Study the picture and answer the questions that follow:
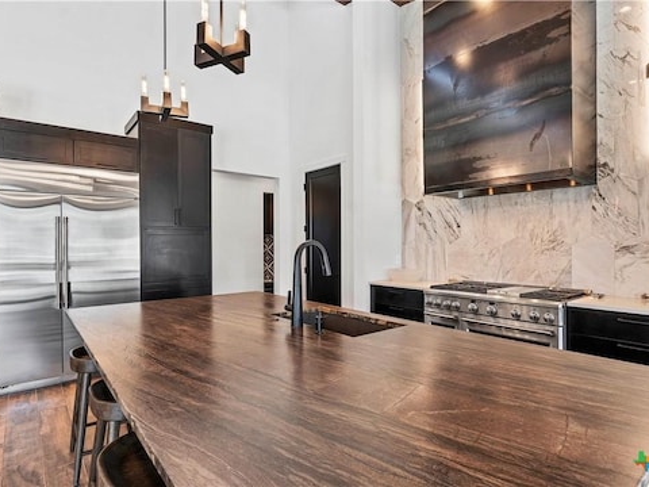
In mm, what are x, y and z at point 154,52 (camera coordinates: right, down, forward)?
(-1892, -2129, 4622)

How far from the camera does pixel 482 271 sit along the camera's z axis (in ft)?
13.2

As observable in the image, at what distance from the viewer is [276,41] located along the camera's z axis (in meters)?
5.77

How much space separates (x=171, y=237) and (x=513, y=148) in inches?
125

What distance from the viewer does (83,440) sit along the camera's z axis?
205 centimetres

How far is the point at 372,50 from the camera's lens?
4.38 m

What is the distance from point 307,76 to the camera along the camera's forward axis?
5.53 m

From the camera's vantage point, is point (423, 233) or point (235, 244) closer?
point (423, 233)

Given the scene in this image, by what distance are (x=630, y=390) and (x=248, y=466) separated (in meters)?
0.97

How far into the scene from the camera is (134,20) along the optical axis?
451cm

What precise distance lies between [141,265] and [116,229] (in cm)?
41

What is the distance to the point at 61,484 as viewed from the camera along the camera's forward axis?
6.84 feet

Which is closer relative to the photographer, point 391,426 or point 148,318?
point 391,426

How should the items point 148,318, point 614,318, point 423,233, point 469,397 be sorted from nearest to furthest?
point 469,397 → point 148,318 → point 614,318 → point 423,233

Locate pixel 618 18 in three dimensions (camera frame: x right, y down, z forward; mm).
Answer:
(2143, -1645, 3181)

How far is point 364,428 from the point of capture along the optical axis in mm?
853

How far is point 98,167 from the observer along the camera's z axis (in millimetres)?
3724

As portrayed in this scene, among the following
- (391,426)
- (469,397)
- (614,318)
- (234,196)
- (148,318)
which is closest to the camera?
(391,426)

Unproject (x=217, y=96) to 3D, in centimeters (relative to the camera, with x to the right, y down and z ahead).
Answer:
(-133, -181, 516)

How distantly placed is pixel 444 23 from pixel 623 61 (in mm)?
1401

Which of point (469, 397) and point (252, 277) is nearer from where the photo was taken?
point (469, 397)

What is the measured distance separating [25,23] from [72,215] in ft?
6.41

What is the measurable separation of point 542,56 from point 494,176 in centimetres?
90
